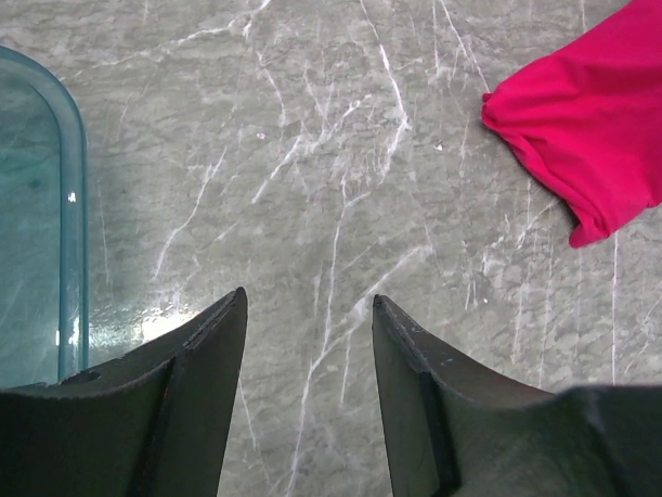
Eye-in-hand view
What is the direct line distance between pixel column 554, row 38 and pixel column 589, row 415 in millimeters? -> 601
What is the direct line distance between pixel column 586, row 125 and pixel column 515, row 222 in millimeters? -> 115
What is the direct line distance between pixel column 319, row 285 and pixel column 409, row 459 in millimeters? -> 275
